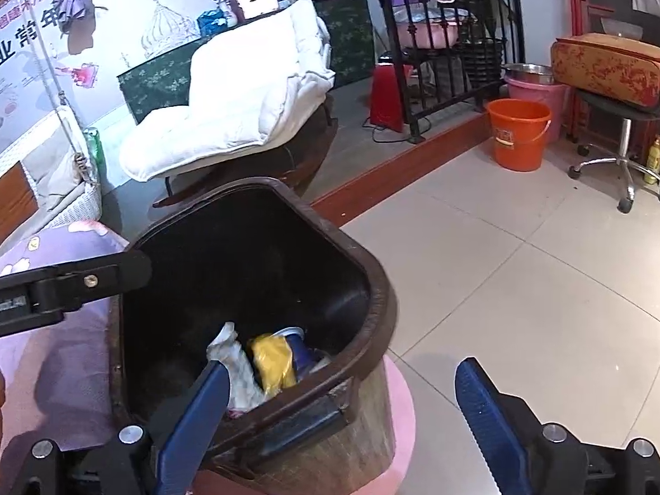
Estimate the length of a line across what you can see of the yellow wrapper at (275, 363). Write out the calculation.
Physical span ≈ 5.3 cm
Edge pixels: (257, 369), (292, 358)
Span in the image = √((292 − 257)² + (369 − 358)²) = 37 px
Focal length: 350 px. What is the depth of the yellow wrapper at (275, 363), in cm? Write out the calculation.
Distance = focal length × physical span / span in the image = 350 × 5.3 / 37 = 50.1 cm
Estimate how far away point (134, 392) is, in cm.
21.0
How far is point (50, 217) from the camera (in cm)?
104.9
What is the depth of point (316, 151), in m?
1.417
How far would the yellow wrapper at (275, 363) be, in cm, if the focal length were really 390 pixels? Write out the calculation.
Distance = focal length × physical span / span in the image = 390 × 5.3 / 37 = 55.9 cm
